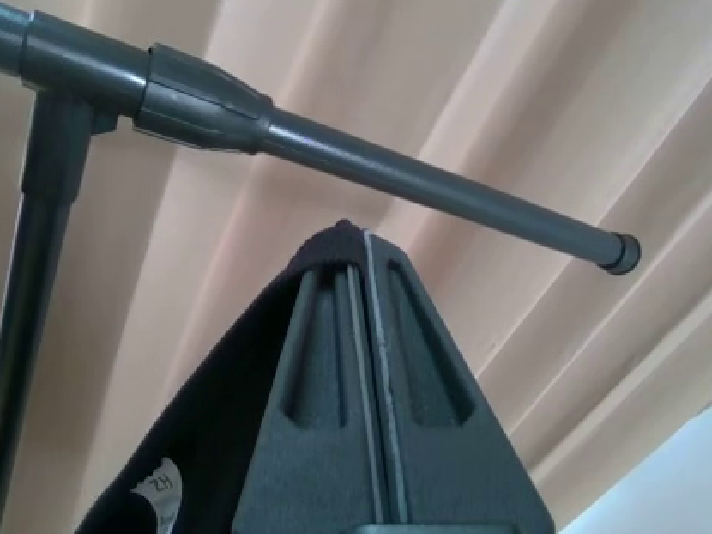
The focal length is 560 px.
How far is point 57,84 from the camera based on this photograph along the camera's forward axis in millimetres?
184

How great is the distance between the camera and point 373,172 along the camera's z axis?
244mm

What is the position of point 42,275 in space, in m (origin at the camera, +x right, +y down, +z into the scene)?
(-0.136, 0.004, 0.228)

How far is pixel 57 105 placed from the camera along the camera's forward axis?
0.190m

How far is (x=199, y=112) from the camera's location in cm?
20.0

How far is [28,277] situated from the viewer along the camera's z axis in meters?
0.228

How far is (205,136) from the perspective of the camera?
20.6 cm

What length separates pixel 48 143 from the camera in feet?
0.650

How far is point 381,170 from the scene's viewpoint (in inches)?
9.66

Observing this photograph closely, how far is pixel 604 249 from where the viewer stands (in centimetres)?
31.1

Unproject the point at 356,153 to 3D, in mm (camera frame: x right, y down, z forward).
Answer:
(0, -48, 239)
